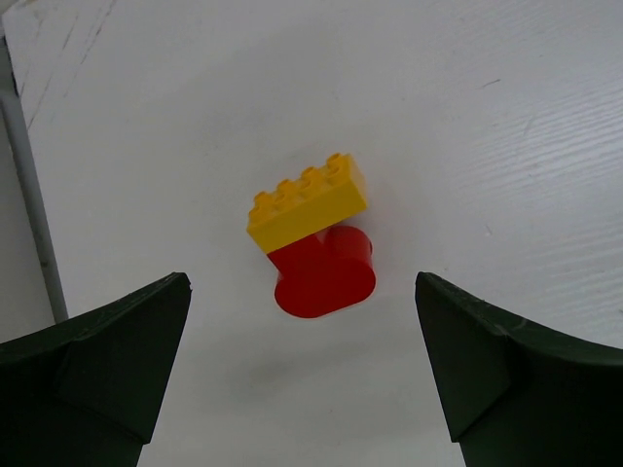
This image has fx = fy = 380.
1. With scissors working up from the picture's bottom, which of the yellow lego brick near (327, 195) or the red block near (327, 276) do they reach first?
The red block
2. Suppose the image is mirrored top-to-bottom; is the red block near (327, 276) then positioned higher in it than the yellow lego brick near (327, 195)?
Yes
